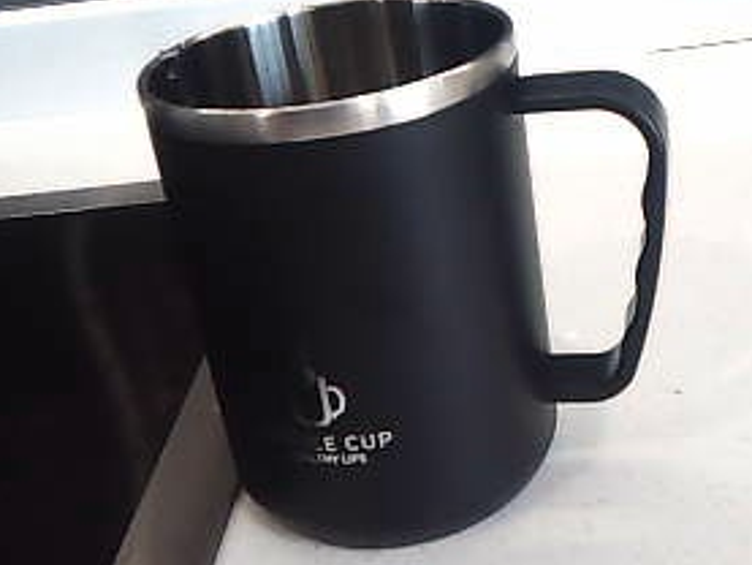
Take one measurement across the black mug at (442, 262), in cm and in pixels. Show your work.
Physical size: about 12.6 cm
Endpoints: (375, 2), (504, 501)
Size in the image = sqrt((504 - 375)^2 + (501 - 2)^2) = 515 px
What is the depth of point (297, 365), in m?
0.26
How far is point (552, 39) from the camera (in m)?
0.60
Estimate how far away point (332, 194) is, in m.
0.24
